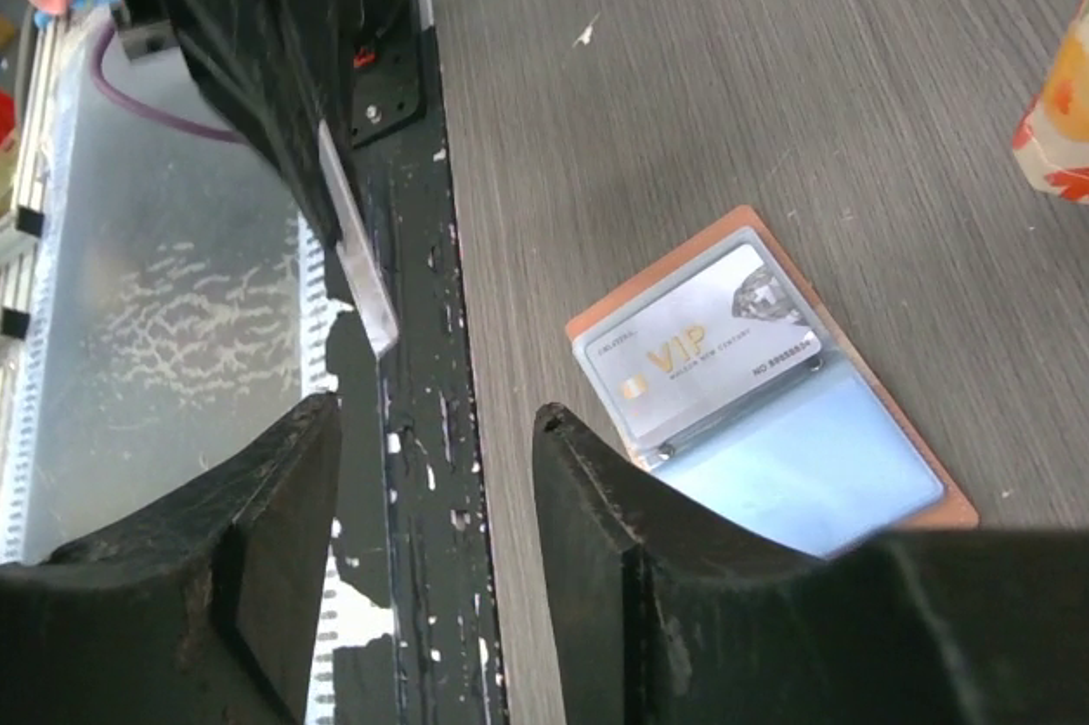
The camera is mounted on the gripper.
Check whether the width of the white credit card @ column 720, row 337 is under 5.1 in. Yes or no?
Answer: yes
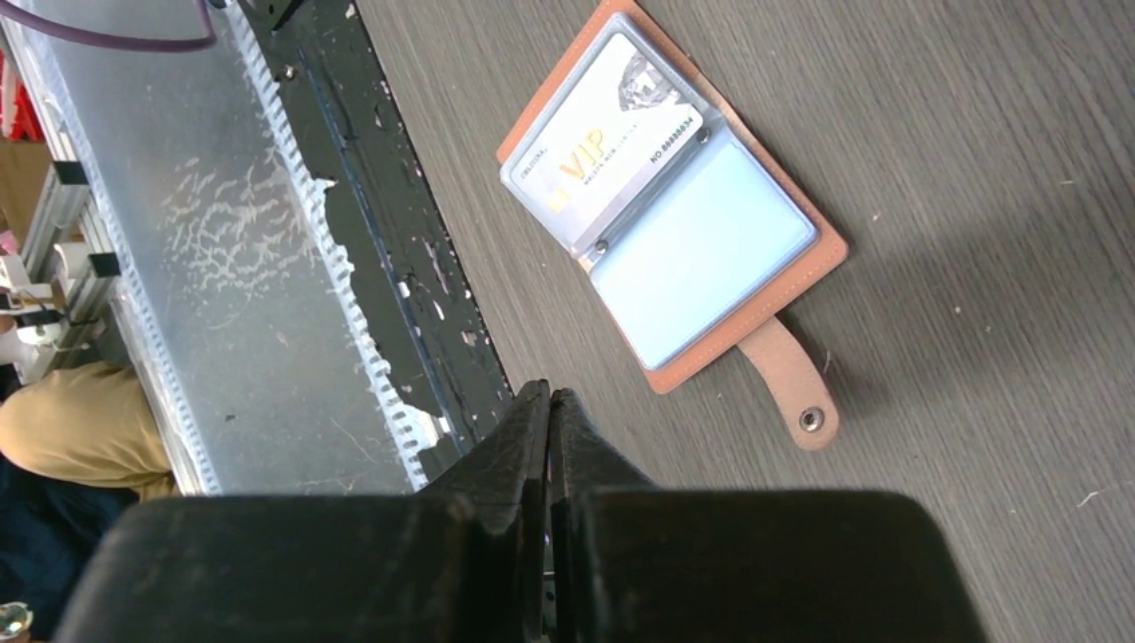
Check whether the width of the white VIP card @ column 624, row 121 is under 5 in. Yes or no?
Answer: yes
